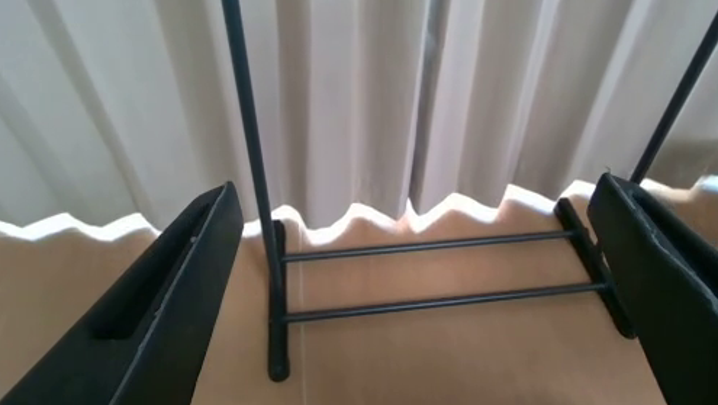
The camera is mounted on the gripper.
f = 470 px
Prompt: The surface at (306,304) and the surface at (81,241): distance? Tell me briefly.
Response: Somewhere around 0.600 meters.

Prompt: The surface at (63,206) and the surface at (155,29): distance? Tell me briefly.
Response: Somewhere around 0.552 meters.

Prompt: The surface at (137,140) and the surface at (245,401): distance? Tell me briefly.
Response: Somewhere around 0.572 meters.

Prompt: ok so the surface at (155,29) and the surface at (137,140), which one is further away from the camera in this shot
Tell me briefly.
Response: The surface at (137,140) is further.

